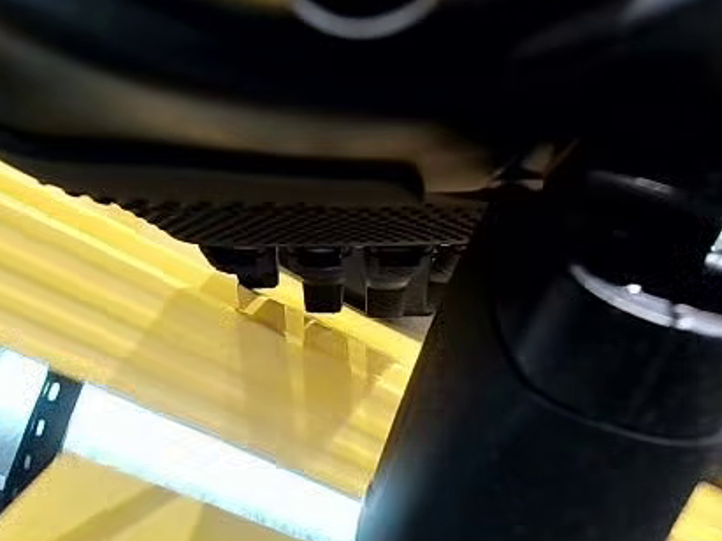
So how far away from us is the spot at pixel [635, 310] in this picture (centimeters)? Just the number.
5.3
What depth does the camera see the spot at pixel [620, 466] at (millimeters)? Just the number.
55
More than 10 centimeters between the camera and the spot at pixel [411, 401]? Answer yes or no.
No
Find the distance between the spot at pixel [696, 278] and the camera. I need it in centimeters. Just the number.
5.6
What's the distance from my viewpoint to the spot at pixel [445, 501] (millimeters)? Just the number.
64
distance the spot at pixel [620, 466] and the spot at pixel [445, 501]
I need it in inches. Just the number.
0.8
